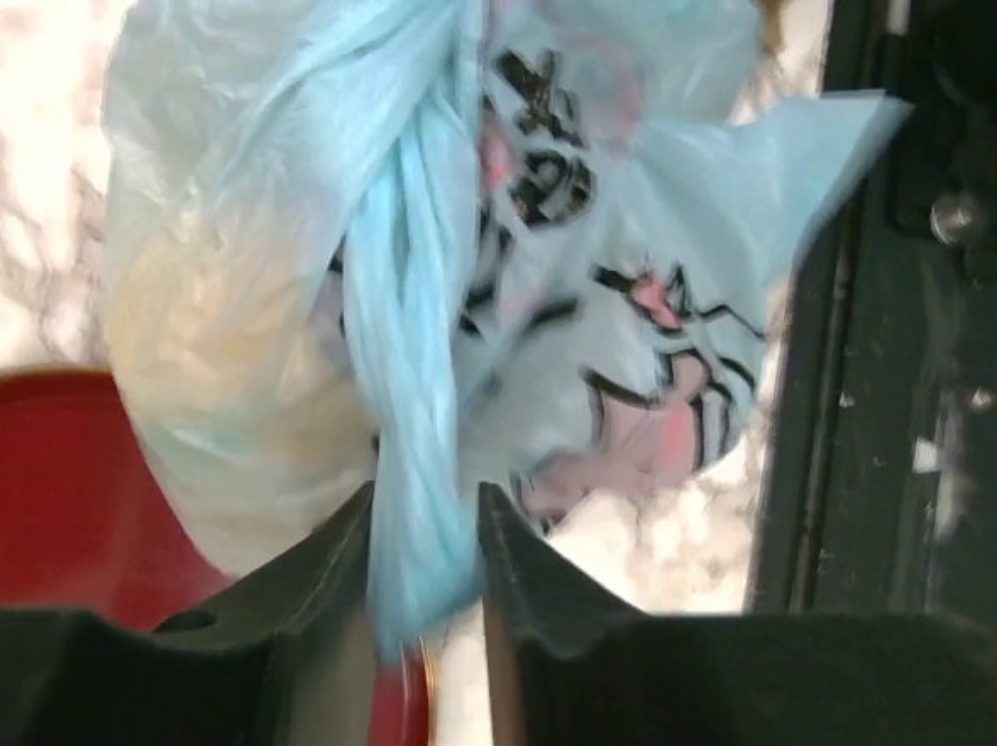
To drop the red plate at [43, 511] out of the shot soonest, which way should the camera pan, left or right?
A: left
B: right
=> B
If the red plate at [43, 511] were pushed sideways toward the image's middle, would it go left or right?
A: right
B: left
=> A
